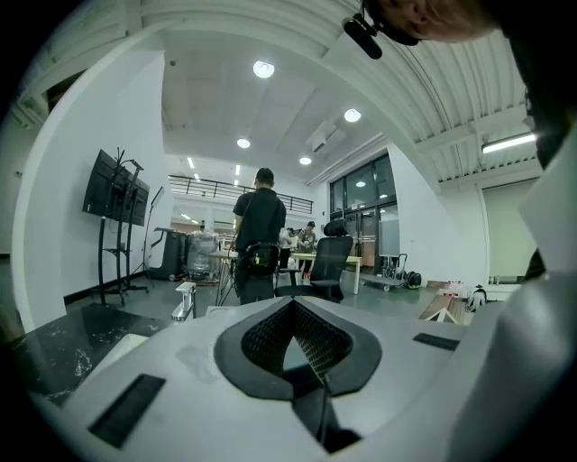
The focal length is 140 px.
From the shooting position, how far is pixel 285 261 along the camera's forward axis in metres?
4.14

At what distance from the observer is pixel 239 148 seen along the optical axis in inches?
209.40

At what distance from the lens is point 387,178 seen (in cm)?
406.8

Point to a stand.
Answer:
(118, 236)

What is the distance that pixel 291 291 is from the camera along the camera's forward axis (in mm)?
1205

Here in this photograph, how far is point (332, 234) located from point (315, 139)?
4.55m

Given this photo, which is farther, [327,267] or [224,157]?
[224,157]

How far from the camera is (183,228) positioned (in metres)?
5.45

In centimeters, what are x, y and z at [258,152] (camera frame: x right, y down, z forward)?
(-149.0, -361.3, 564.7)

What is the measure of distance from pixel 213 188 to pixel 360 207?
245.75 inches

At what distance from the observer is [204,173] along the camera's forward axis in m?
6.43

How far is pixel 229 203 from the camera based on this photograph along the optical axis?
5211 mm

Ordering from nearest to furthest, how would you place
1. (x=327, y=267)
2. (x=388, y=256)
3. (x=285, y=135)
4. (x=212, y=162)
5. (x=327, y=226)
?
1. (x=327, y=267)
2. (x=327, y=226)
3. (x=388, y=256)
4. (x=285, y=135)
5. (x=212, y=162)

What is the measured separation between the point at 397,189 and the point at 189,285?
481.8 centimetres

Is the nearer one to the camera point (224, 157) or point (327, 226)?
point (327, 226)

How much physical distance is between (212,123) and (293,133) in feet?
10.41

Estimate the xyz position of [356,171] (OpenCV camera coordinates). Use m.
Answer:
(2.776, -2.513, 5.211)

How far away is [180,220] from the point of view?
5378mm
